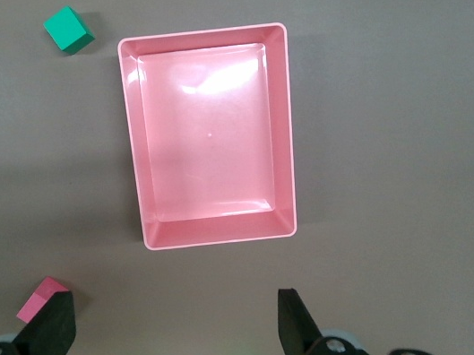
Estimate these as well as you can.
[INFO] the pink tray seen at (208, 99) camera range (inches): 23.5
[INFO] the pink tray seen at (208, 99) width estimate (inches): 9.5
